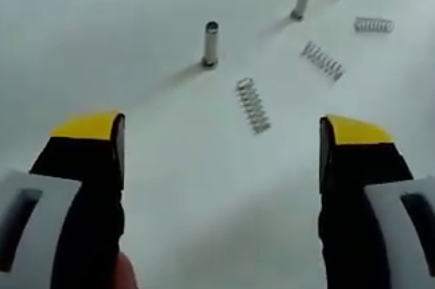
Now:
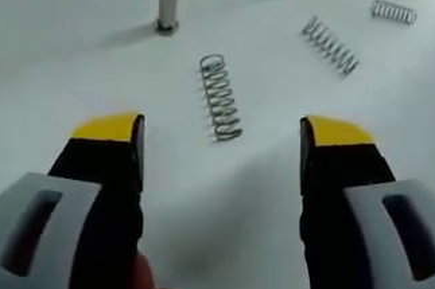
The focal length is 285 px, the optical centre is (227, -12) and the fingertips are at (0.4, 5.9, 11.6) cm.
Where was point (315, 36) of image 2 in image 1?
[312, 55]
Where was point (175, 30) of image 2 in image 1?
[216, 65]
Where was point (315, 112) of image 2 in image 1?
[331, 112]
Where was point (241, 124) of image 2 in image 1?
[269, 121]
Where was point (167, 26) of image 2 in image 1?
[210, 62]
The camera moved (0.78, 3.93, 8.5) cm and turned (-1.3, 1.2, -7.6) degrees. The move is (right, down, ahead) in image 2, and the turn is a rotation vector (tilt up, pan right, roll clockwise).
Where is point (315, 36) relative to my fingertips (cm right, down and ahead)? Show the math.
Same point in image 1: (312, 55)
Lens distortion: too large to triangulate
Depth by eye ~ 21.6 cm
Right of the camera ~ 7.0 cm
Down from the camera ~ 3.8 cm
Offset = (right, down, depth) - fingertips = (7.0, 3.8, 21.6) - (0.4, 5.9, 11.6) = (6.6, -2.1, 10.0) cm
If I closed now, would that point be between the fingertips? no
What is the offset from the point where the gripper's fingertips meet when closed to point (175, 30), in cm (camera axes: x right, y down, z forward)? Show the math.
Same point in image 1: (216, 65)
Lens distortion: too large to triangulate
Depth by eye ~ 19.6 cm
Right of the camera = (x - centre x) * depth / focal length = (175 - 227) * 19.6 / 285 = -3.6 cm
Down from the camera = (y - centre y) * depth / focal length = (30 - (-12)) * 19.6 / 285 = 2.9 cm
Offset = (right, down, depth) - fingertips = (-3.6, 2.9, 19.6) - (0.4, 5.9, 11.6) = (-4.0, -3.0, 8.0) cm
If I closed now, would that point be between the fingertips? no
